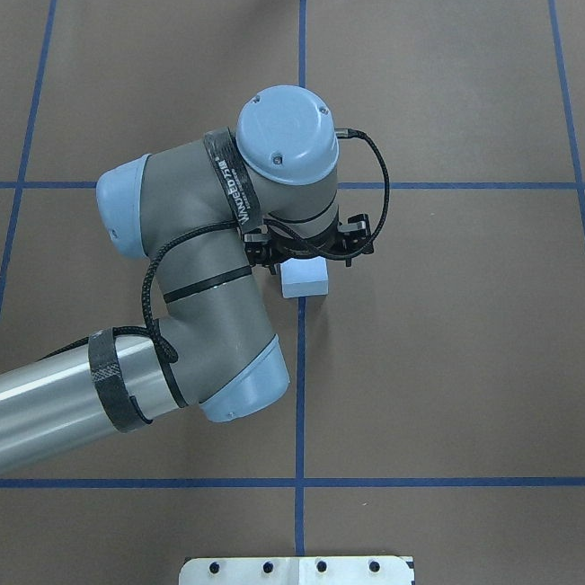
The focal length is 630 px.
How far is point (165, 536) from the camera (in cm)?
73.5
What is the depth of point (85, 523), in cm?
73.7
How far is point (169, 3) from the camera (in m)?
1.018
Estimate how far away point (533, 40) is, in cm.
99.4
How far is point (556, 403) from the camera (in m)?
0.795
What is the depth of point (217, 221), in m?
0.493
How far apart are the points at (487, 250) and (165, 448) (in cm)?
49.5
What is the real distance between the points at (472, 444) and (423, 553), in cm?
14.1
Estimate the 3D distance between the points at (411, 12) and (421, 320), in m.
0.514
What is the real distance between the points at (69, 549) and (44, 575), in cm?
3.6
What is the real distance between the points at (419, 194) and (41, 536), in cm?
64.7
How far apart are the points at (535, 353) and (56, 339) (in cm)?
62.4
